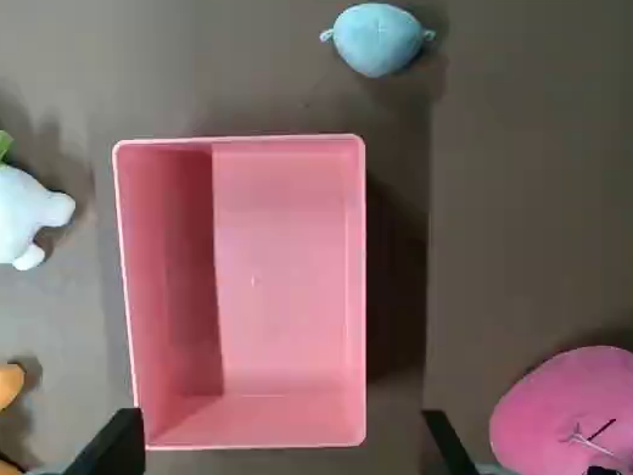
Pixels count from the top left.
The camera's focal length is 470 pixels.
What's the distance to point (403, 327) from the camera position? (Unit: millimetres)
570
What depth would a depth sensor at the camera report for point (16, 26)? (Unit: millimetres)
525
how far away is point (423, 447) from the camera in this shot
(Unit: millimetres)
131
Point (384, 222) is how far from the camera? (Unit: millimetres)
554
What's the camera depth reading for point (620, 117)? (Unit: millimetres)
540
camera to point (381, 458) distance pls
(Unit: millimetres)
593
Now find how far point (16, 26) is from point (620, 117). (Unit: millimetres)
689
